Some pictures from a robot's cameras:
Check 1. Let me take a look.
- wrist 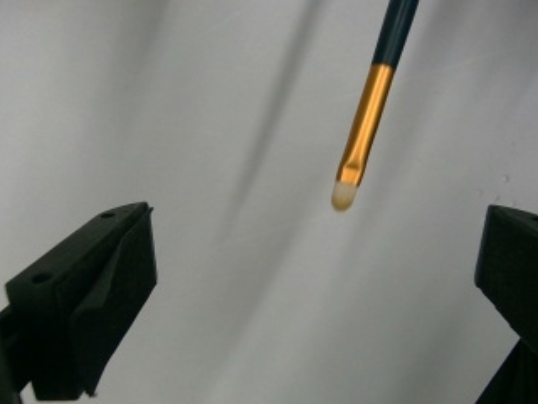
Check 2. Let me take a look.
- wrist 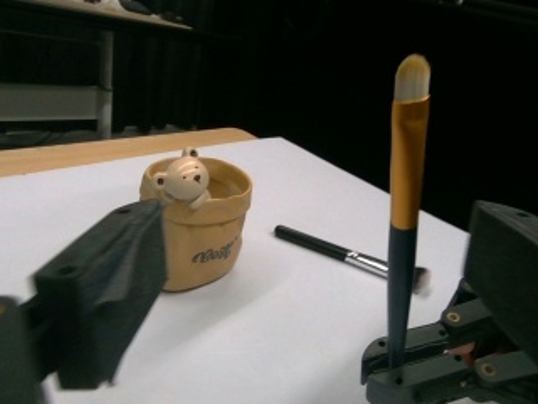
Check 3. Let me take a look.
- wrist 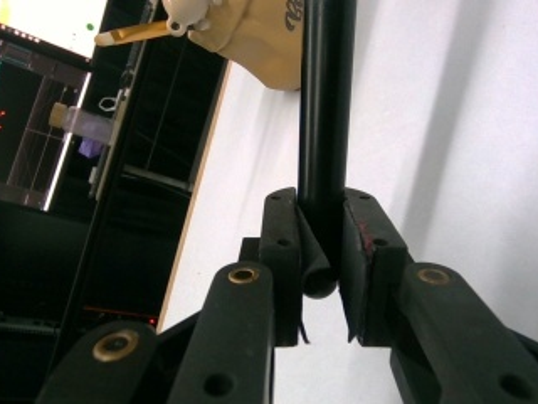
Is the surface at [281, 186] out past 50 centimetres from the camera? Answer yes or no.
no

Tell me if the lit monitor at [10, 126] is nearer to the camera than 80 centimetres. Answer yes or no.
no

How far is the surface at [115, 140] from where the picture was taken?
109 centimetres

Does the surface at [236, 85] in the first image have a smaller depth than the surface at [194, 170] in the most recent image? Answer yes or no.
yes

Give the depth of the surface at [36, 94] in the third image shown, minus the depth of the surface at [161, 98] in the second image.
-93 centimetres

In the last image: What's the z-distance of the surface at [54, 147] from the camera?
143 centimetres

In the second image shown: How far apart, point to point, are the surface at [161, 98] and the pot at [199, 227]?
228 centimetres

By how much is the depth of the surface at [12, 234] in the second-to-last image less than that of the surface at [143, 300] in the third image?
148 centimetres

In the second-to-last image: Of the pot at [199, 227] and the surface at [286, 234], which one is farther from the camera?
the surface at [286, 234]

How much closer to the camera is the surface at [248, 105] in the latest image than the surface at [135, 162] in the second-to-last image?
9 centimetres

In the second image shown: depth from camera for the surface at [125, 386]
20 centimetres

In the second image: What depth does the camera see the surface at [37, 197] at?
33 centimetres

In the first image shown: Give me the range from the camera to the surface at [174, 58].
18 centimetres

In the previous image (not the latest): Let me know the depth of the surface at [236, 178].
29 centimetres

